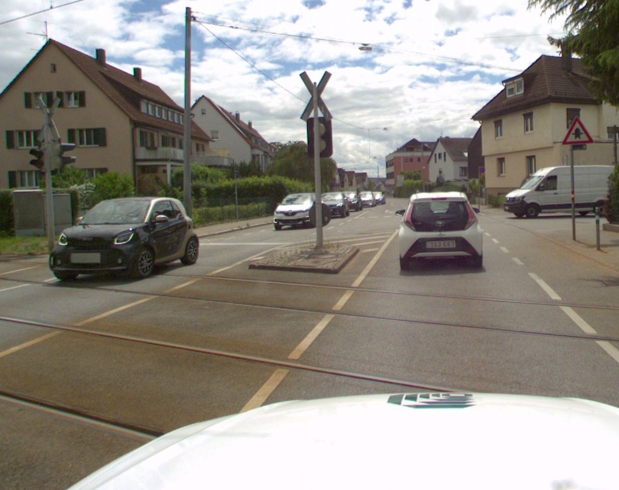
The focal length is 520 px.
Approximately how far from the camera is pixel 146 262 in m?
10.9

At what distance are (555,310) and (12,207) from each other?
18537 mm

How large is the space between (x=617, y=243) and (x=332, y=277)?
7.05 meters

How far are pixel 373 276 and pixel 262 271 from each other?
243 cm

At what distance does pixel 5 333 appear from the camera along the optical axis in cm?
710

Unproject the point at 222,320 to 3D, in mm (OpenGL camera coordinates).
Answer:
(-966, -879, -6871)

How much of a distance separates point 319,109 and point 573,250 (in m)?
7.04

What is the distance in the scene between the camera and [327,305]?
749 centimetres

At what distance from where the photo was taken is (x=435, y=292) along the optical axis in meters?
7.81

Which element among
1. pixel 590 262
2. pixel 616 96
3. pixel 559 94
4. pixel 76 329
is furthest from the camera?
pixel 559 94

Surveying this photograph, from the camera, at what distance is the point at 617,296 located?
6589 millimetres

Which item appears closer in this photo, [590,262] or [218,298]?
[218,298]

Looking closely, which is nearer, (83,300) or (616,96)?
(83,300)

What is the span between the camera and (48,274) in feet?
40.1

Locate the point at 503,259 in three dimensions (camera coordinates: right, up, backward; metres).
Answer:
(4.14, -0.33, -10.54)

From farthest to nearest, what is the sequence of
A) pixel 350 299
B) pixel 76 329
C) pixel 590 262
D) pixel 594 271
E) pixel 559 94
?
pixel 559 94, pixel 590 262, pixel 594 271, pixel 350 299, pixel 76 329

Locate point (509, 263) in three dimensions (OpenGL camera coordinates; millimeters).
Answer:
(4059, -386, -10010)

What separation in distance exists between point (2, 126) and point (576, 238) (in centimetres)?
4144

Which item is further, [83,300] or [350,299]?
[83,300]

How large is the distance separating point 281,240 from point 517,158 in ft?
77.4

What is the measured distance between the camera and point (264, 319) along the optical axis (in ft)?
22.5

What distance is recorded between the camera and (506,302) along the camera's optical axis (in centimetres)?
681

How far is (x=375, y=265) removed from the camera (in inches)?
421
